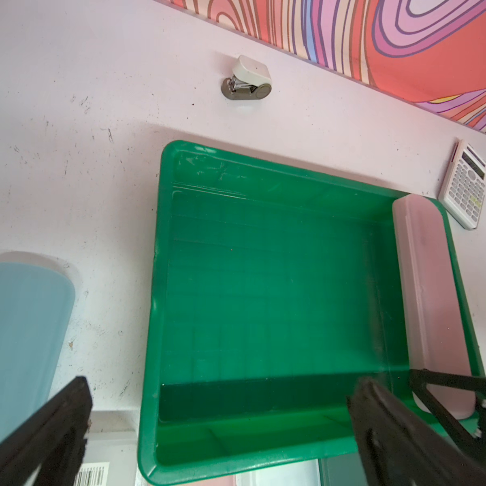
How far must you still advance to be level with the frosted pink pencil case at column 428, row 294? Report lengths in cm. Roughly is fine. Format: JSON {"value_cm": 17}
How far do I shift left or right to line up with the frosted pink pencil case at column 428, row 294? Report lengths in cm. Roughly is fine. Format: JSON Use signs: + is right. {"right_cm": 22}
